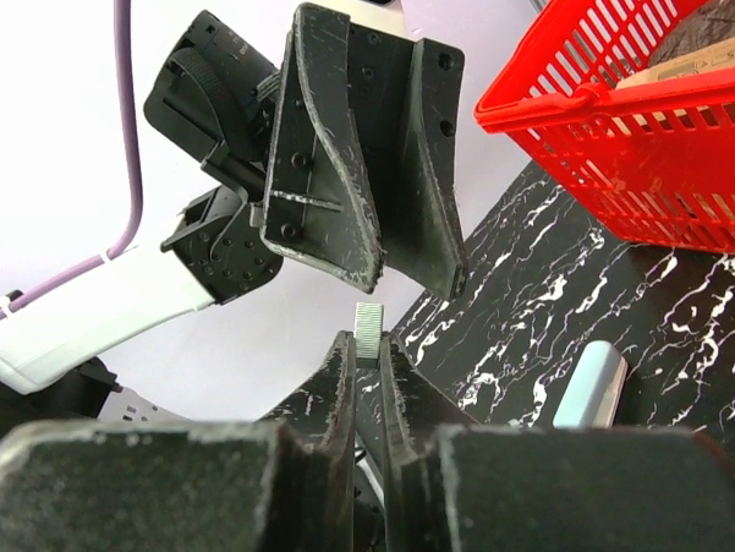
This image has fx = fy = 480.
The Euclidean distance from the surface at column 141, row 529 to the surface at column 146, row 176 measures 70.8 centimetres.
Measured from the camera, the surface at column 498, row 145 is 81.5 centimetres away.
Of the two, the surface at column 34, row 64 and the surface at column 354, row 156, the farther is the surface at column 34, row 64.
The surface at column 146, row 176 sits 65.9 centimetres from the camera.
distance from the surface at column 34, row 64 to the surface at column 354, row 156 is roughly 61.7 centimetres
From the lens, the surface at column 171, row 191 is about 67.4 centimetres away.
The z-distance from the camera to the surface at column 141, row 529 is 3.0 centimetres.
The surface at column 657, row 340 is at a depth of 45.4 centimetres.
